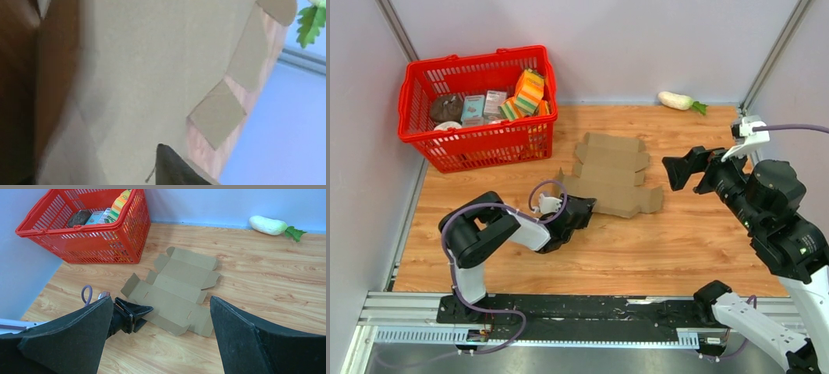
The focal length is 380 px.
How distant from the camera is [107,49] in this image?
5.61 inches

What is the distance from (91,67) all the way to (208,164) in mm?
386

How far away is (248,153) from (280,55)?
0.218m

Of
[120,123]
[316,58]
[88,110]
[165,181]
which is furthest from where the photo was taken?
[316,58]

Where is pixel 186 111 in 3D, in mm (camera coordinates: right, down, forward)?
(16, 14, 287)

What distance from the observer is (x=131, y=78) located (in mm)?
173

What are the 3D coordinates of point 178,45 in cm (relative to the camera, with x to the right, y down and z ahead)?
(0.8, -2.6, 21.3)

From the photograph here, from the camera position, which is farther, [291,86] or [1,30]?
[291,86]

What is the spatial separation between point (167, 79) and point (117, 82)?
0.061 m

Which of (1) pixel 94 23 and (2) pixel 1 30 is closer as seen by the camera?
(2) pixel 1 30

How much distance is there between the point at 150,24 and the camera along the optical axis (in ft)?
0.554

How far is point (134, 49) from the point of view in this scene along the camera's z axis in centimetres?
16.4

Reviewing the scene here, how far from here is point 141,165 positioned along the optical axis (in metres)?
0.240

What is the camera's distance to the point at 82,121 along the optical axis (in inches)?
5.77

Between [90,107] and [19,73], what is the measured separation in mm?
46

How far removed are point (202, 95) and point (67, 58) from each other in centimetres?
21.8

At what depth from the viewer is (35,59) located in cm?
11.0

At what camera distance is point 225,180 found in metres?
0.726

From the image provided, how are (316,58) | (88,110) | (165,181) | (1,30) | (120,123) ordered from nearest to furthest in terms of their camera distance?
(1,30)
(165,181)
(88,110)
(120,123)
(316,58)

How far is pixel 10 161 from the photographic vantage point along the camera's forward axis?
11.6 cm

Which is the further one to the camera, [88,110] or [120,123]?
[120,123]

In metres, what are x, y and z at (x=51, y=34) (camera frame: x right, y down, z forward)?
(-0.031, -0.016, 0.105)

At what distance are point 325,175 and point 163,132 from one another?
558mm
